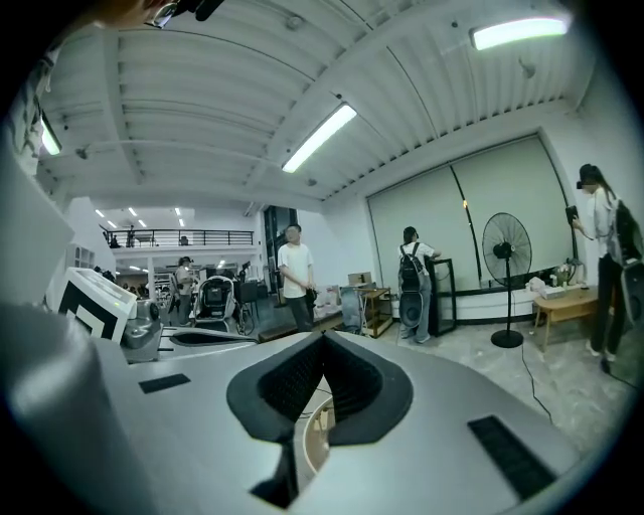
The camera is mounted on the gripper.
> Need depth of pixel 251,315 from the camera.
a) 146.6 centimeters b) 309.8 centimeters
b
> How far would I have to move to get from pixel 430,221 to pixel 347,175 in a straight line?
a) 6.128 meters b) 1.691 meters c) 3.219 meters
b
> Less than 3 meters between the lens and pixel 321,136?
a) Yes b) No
a
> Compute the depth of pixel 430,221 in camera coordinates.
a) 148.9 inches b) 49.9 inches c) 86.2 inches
c
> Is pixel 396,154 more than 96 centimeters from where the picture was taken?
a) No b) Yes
b
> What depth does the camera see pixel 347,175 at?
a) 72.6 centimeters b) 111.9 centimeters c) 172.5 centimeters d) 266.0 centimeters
d
